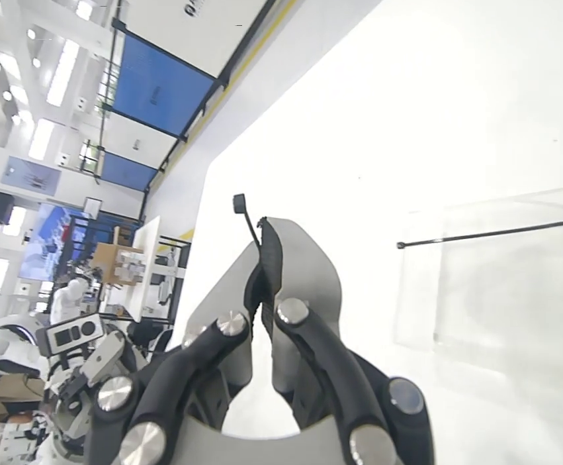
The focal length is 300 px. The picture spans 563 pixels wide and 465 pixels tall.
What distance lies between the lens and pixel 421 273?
0.24m

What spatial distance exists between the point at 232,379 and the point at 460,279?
19.2cm

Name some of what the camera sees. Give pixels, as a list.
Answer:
- zip tie [251,223]
- spare tie [495,233]
- clear sheet [501,315]

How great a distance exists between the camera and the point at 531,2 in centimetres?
21.7

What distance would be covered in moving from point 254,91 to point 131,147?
8.746ft

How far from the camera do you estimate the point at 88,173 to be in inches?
184.75

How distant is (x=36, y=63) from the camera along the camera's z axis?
4.47 m

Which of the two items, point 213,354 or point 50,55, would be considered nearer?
point 213,354

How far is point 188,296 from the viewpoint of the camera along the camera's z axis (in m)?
0.73

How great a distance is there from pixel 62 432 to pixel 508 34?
54.1 cm

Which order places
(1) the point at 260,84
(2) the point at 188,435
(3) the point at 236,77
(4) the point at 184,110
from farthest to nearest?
1. (4) the point at 184,110
2. (3) the point at 236,77
3. (1) the point at 260,84
4. (2) the point at 188,435

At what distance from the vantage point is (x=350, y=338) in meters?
0.28

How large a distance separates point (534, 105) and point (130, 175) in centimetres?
528.9

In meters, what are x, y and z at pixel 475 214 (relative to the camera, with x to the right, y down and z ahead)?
(0.141, -0.012, 0.215)

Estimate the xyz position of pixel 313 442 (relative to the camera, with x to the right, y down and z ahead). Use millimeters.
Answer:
(6, 43, 58)

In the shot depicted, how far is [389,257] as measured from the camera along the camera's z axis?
0.887 ft

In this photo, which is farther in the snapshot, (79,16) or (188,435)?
(79,16)

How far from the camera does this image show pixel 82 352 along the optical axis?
36.1 centimetres
